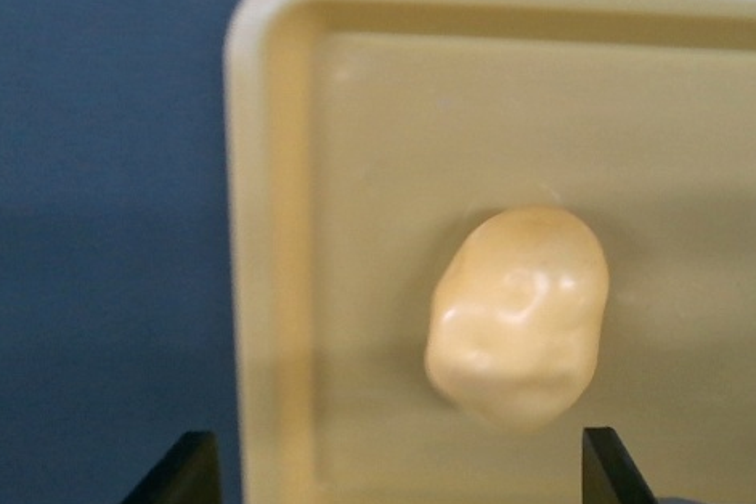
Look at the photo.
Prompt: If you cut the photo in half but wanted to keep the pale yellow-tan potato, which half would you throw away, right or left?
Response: left

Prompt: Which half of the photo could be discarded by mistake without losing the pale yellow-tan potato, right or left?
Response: left

